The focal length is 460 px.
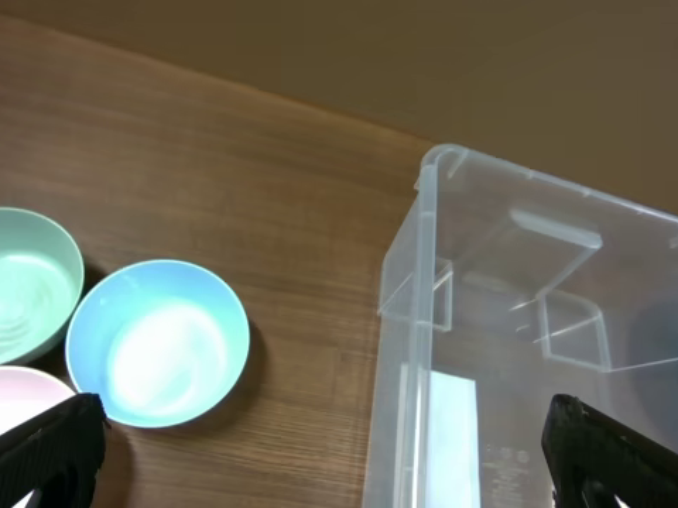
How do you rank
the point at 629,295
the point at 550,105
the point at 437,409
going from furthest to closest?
the point at 550,105 → the point at 629,295 → the point at 437,409

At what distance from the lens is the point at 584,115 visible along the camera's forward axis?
493mm

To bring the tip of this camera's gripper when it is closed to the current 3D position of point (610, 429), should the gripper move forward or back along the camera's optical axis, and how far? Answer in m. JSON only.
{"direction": "back", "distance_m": 0.019}

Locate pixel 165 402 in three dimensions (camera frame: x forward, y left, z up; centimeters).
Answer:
(33.5, 12.8, -11.0)

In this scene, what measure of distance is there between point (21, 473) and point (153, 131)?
44.0 centimetres

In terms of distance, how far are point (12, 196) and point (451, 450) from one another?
0.43 meters

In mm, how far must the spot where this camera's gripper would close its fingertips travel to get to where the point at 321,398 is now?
286

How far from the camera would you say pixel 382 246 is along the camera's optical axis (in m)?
0.46

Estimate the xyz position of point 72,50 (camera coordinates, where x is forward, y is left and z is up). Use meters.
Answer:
(0.482, 0.286, 0.219)

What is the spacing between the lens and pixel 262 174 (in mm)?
465

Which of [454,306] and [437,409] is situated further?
[454,306]

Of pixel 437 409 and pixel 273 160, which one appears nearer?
pixel 437 409

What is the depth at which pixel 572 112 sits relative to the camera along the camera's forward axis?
1.612 feet

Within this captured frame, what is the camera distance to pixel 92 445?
3.52 inches

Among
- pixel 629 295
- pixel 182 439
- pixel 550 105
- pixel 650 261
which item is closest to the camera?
pixel 182 439

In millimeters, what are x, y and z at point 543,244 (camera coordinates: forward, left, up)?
(406, -179, 8)

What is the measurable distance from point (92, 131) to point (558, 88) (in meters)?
0.47

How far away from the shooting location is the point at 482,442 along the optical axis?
384 mm

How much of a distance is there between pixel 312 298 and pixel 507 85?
0.30 metres

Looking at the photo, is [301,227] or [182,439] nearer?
[182,439]

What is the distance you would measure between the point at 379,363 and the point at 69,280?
0.840 ft

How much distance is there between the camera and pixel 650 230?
1.286 feet

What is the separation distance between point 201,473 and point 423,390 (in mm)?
178

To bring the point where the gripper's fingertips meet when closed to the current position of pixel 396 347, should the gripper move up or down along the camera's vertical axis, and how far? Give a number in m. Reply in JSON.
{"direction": "down", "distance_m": 0.036}

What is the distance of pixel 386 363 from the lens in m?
0.36

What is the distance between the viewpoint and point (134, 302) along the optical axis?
0.35 meters

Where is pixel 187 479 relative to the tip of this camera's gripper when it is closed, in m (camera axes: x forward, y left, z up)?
(0.221, 0.103, -0.124)
